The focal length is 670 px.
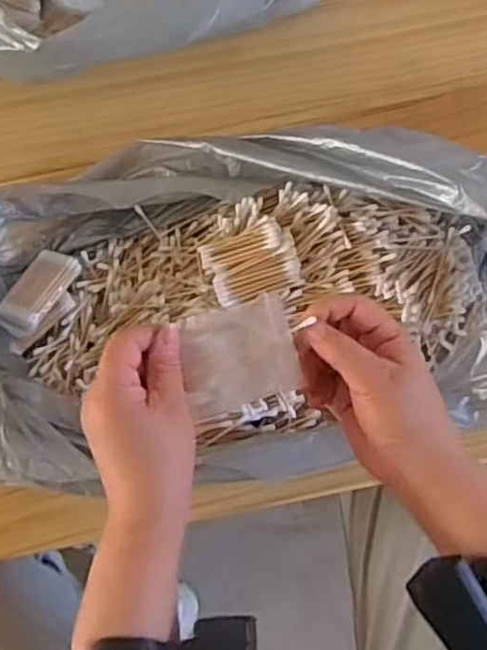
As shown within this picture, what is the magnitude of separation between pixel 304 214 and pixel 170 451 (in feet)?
0.84

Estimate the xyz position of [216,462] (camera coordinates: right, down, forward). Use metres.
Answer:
(-0.020, 0.100, 0.545)

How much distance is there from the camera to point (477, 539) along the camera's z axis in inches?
16.01

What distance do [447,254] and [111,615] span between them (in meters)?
0.38

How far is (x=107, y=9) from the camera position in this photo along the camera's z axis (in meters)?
0.44

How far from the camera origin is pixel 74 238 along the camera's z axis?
0.65 metres

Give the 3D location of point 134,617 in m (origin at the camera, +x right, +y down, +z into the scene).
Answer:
(-0.059, 0.154, 0.401)

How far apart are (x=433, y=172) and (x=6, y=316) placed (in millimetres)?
398

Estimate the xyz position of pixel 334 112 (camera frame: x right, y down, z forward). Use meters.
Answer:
(0.099, -0.235, 0.701)

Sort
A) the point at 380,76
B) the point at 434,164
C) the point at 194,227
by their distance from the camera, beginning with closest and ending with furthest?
the point at 434,164
the point at 194,227
the point at 380,76

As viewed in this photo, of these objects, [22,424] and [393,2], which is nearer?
[22,424]

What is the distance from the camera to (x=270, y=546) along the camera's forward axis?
1.11m

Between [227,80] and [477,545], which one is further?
[227,80]

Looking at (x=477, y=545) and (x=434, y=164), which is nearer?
(x=477, y=545)

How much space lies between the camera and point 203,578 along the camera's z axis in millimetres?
1101

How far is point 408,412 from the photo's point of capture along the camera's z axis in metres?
0.42

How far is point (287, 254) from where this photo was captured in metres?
0.57

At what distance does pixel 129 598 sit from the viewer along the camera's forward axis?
40.4 cm

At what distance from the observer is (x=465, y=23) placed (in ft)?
2.38

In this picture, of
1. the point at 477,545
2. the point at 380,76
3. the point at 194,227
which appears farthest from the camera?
the point at 380,76

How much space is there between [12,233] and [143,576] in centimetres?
38.8

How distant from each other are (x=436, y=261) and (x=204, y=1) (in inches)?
11.64

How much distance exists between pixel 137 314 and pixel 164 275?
0.05 meters
